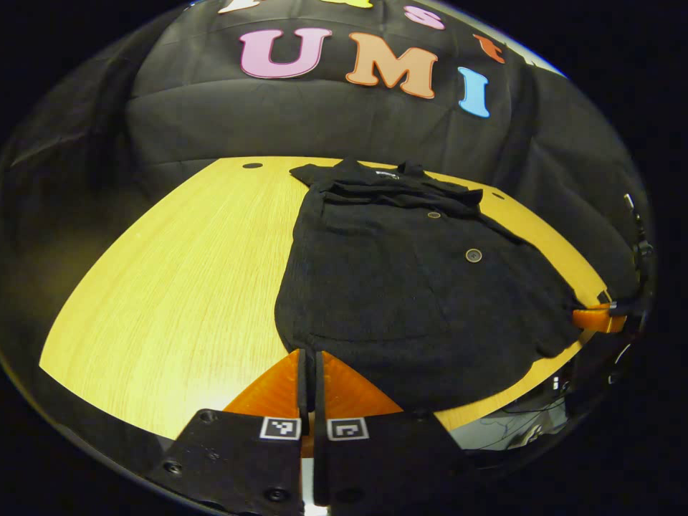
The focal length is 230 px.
Relative to the camera, the yellow wooden table located at column 178, row 287 sits at a depth of 0.170 m.
Looking through the camera, point column 464, row 167 is about 0.747 m away.
The z-distance from the camera to the black buttoned garment located at column 414, row 287 is 0.213 m.
The depth of point column 503, row 304 is 0.203 m.
